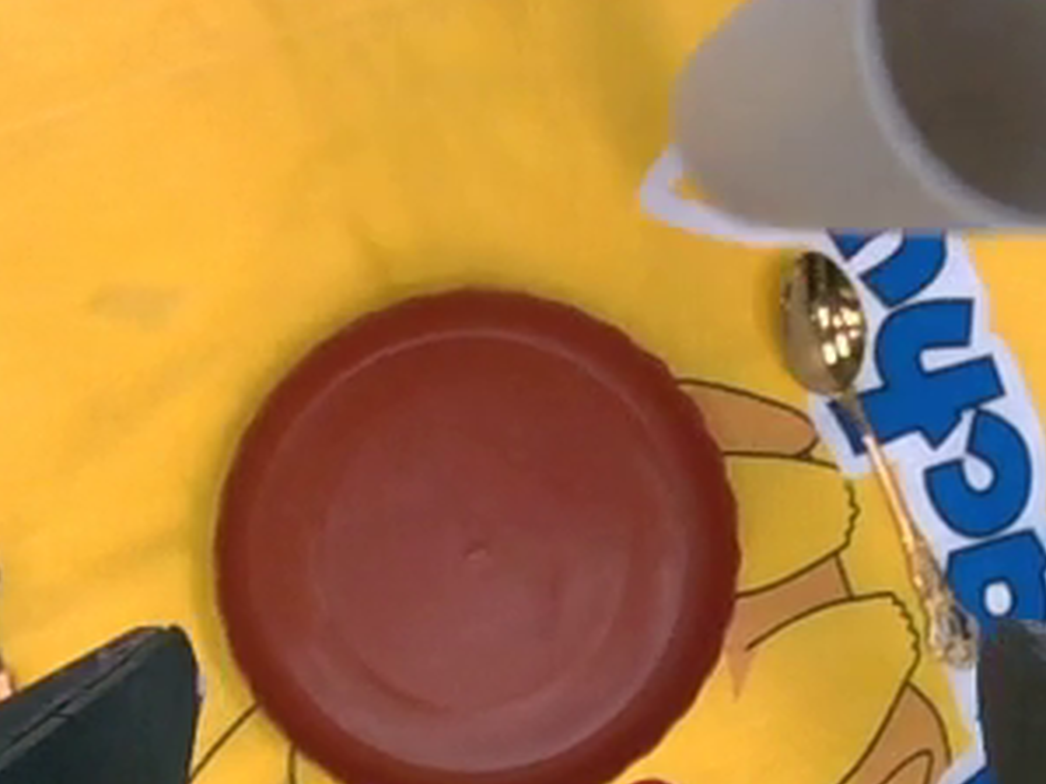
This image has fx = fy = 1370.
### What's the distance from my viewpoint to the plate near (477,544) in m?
Approximately 0.466 m.

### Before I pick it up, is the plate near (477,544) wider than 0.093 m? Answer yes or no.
Yes.

